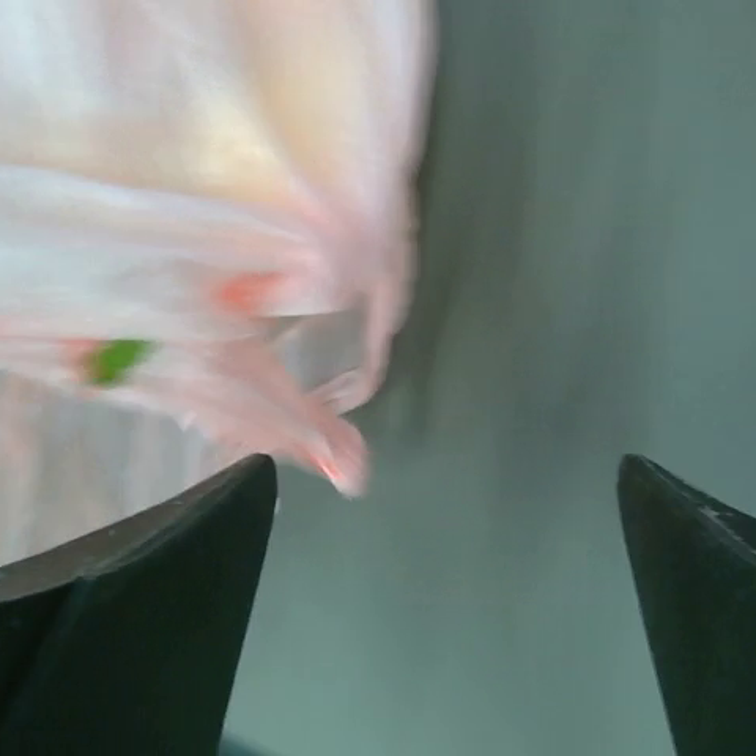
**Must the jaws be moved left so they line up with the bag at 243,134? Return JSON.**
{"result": true}

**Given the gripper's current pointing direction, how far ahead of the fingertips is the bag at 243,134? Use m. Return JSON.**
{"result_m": 0.131}

